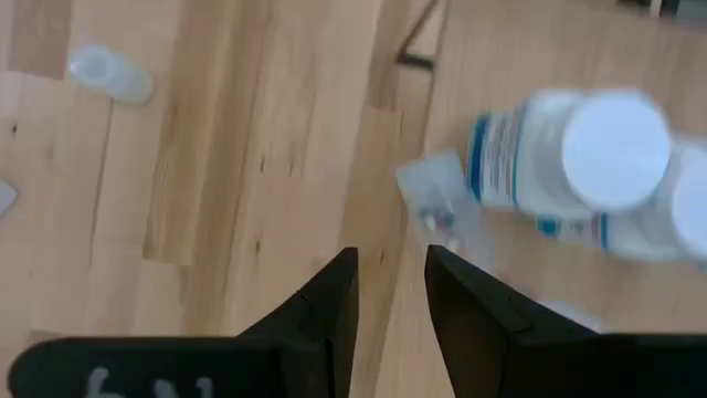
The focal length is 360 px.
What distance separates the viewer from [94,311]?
1.068ft

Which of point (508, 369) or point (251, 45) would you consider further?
point (251, 45)

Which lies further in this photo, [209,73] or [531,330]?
[209,73]

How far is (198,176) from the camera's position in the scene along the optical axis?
12.78 inches

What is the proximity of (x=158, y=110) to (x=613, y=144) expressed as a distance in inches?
13.23

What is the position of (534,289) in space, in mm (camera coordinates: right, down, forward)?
(100, 50, 203)

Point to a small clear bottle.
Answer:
(113, 75)

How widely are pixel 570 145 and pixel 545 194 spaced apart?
0.03 m

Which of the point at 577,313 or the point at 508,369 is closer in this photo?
the point at 508,369

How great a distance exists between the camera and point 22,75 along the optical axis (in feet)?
1.00

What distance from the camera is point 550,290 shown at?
20.4cm

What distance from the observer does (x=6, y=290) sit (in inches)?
12.51

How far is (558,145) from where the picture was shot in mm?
117

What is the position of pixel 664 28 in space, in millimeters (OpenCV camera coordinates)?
(170, -96, 197)

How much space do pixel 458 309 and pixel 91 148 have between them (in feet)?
1.18

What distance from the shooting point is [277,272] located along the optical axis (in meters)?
0.34

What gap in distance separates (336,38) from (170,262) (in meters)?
0.26

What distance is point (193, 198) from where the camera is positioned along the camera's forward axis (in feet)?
1.07
